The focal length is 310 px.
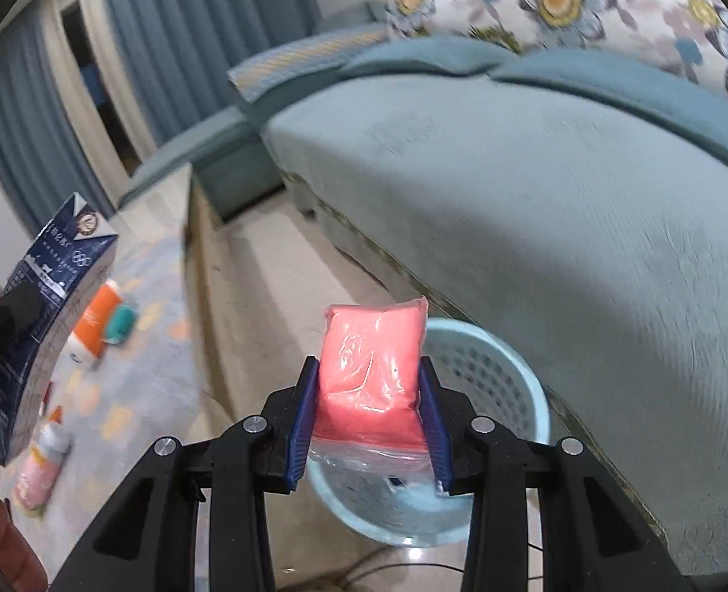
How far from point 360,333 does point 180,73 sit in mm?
2461

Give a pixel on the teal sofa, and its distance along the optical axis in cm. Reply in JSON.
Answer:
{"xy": [520, 194], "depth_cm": 26.2}

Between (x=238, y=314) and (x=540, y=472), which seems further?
(x=238, y=314)

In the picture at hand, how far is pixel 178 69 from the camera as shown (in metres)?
1.43

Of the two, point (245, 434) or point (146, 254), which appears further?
point (146, 254)

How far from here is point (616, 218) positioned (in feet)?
0.65

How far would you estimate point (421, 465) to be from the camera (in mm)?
106

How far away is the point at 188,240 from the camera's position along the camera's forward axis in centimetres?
49.7

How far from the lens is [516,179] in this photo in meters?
0.28

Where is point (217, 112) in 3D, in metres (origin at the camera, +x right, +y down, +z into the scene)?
(-1.087, -1.339, 1.775)

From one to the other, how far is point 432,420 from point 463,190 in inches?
10.94

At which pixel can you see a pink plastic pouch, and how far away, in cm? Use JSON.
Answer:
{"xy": [373, 368], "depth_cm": 10.9}

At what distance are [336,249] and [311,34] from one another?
2009 millimetres

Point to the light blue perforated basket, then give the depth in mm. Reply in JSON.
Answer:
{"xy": [495, 368], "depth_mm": 357}

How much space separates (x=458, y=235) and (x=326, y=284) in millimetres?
590

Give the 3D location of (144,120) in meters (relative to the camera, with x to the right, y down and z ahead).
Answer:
(-1.603, -1.262, 1.525)

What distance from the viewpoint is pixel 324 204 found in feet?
2.57

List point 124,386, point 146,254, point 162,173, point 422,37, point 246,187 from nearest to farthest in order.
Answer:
point 124,386
point 146,254
point 422,37
point 162,173
point 246,187

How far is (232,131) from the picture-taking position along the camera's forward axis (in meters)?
1.09

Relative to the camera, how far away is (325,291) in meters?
0.86
